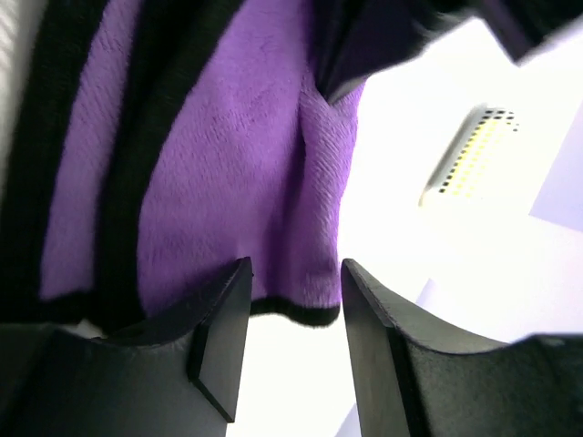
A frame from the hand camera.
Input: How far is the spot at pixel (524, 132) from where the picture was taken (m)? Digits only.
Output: 0.398
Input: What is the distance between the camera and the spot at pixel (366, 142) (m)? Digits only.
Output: 0.246
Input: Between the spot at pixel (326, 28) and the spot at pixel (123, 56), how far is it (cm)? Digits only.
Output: 6.7
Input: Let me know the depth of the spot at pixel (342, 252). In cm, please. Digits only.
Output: 28.8
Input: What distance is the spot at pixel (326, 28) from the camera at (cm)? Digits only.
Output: 12.2
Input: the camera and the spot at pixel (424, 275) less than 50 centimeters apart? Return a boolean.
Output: false
